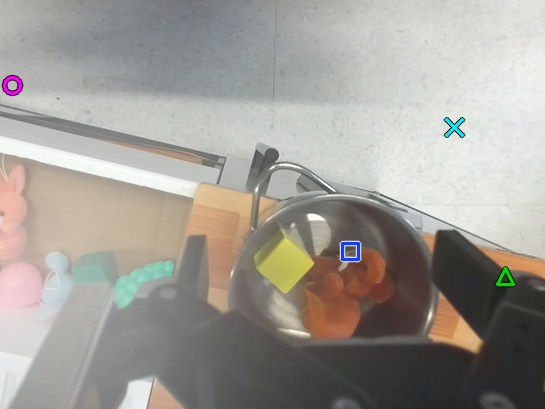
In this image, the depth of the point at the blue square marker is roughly 304 mm.
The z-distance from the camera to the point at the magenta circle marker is 831 mm.
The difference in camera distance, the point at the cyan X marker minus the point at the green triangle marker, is 777 mm.
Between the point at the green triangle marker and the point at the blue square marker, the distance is 177 mm.
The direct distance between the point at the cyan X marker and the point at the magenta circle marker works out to 924 mm.
